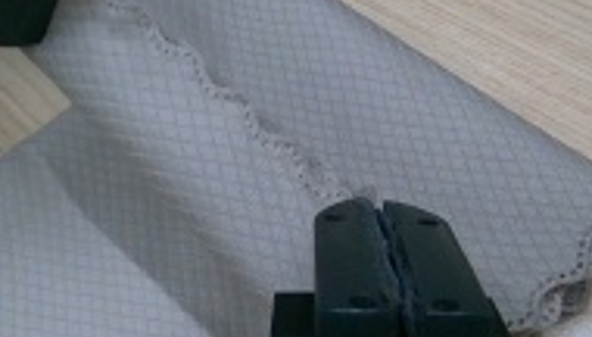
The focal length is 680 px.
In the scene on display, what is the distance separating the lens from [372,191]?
128 millimetres

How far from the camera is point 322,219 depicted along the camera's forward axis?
9.6cm

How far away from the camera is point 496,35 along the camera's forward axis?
17.5cm

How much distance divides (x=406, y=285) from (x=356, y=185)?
0.053 m

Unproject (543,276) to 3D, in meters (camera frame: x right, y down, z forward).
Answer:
(0.042, 0.018, 0.112)

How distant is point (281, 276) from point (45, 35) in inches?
2.66

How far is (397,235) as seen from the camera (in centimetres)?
9.3

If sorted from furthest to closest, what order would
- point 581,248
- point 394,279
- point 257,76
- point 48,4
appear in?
point 257,76, point 48,4, point 581,248, point 394,279

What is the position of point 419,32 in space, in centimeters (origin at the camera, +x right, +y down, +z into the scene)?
(3.3, -3.5, 18.1)

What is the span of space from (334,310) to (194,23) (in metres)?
0.113

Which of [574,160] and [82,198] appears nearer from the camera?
[574,160]

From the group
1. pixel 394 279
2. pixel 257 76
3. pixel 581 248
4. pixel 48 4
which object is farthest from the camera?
pixel 257 76

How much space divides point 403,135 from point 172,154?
1.84 inches

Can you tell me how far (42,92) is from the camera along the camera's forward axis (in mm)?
196

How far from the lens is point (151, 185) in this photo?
0.498 feet

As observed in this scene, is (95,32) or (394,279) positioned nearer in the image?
(394,279)

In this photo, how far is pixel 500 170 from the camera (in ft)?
0.414

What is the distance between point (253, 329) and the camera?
0.414 ft

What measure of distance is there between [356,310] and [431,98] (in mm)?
78

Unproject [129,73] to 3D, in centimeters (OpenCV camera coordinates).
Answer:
(-3.1, -1.7, 13.0)

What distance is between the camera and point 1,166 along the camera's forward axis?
177mm

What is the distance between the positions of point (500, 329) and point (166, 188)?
6.7 centimetres

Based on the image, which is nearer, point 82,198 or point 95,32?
point 95,32
